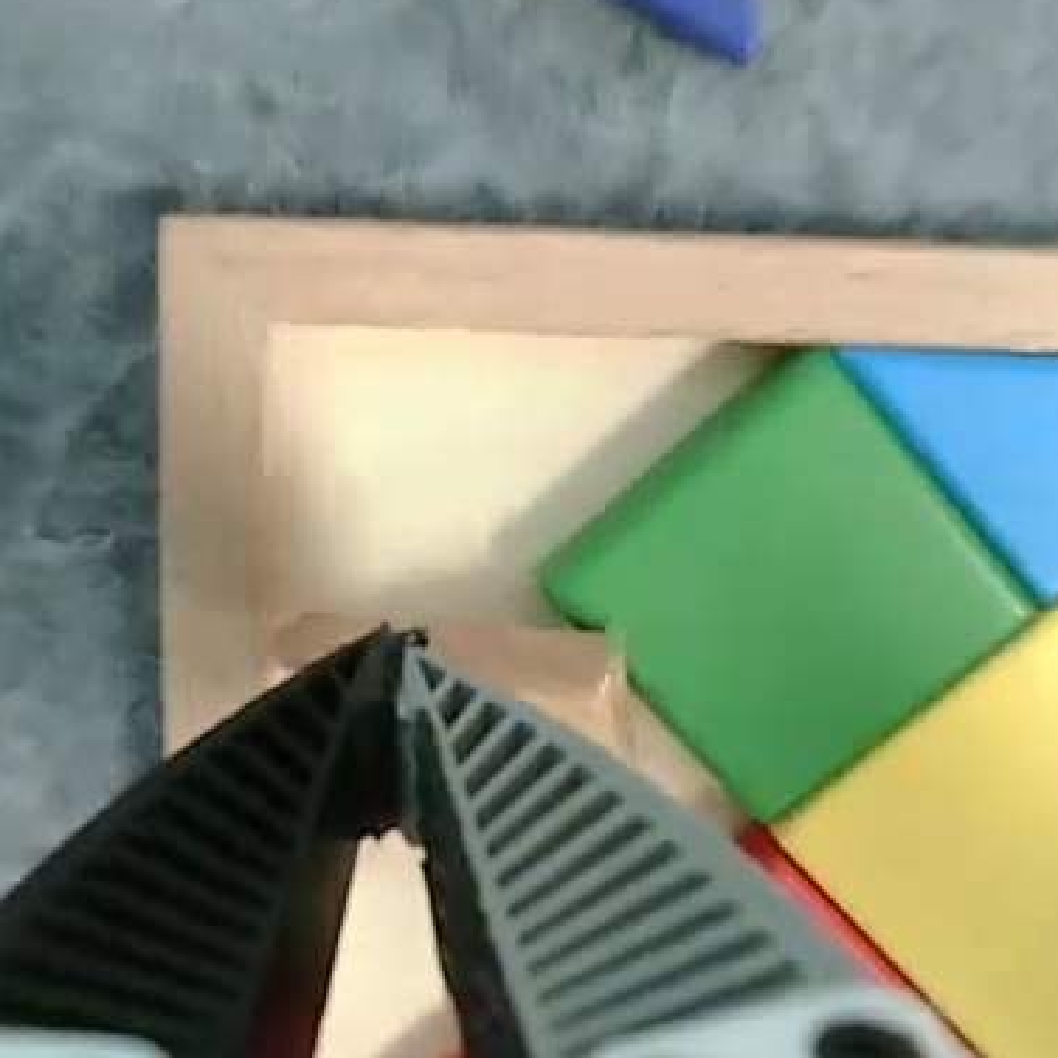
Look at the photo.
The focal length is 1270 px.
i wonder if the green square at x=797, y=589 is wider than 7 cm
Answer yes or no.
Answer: no
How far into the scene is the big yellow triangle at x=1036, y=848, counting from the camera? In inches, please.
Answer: 5.1 in
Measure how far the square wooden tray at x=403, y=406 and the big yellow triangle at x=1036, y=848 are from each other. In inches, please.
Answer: 3.1 in
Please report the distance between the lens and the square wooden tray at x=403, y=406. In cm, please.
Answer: 12.7 cm
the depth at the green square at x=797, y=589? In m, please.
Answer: 0.124 m
